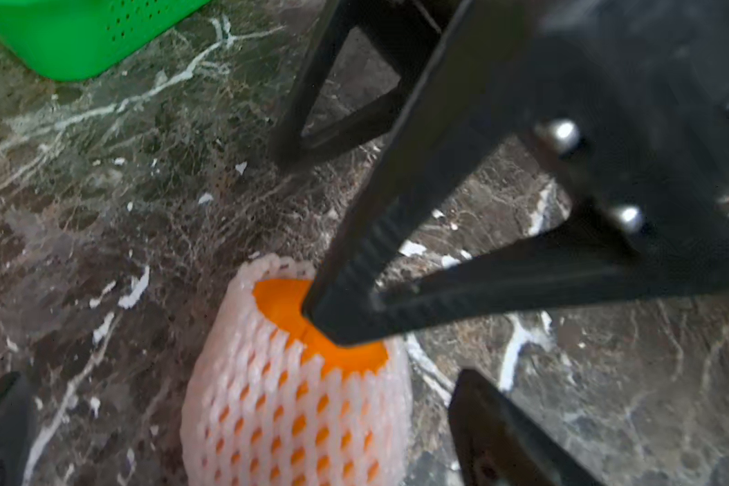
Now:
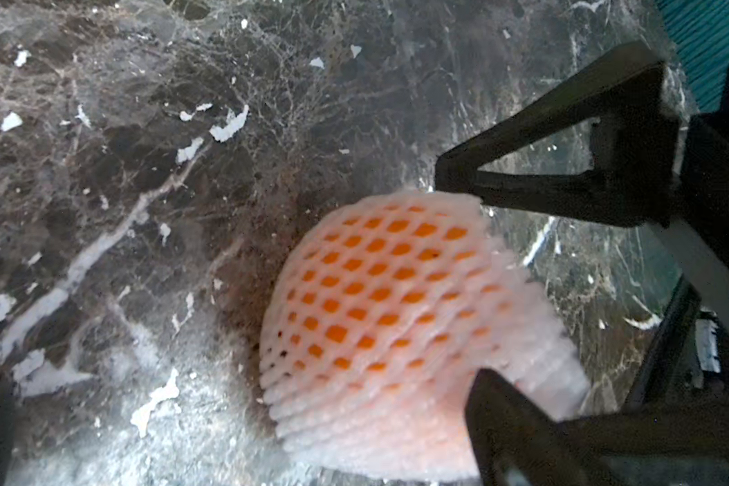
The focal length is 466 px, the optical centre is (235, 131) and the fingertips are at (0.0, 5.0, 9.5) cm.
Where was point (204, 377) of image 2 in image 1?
out of view
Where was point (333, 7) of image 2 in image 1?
[209, 148]
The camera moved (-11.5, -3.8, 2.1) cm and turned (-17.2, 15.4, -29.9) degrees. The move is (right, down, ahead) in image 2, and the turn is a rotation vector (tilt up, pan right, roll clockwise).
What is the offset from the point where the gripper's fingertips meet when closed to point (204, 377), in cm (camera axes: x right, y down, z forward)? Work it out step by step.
Same point in image 1: out of view, so can't triangulate
Depth by eye ≈ 15.9 cm
Right of the camera ≈ -1.1 cm
Down from the camera ≈ 7.9 cm
Offset = (right, down, depth) - fingertips = (-1.1, 7.9, 15.9) - (0.0, 5.0, 9.5) = (-1.1, 2.9, 6.4) cm
Would the fingertips close on that exact spot? no
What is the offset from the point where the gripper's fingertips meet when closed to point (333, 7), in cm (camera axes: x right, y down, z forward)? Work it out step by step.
Same point in image 1: (209, 148)
Lens distortion: small
Corrected for the turn = (209, 148) rotated by (17.2, -15.4, 29.9) degrees = (112, -44)
Disparity in x = 112 - 333 = -221 px
Pixels from centre = 112 - 235 = -123 px
Depth = (focal length · move right - pixels from centre · move ahead) / disparity = (466 · (-11.5) - (-123) · 2.1) / (-221) = (-5359 - (-258.3)) / (-221) = -5100.7 / (-221) = 23.1 cm
Right of the camera ≈ 4.9 cm
Down from the camera ≈ -5.7 cm
Offset = (right, down, depth) - fingertips = (4.9, -5.7, 23.1) - (0.0, 5.0, 9.5) = (4.9, -10.7, 13.6) cm
Would the fingertips close on that exact spot? no
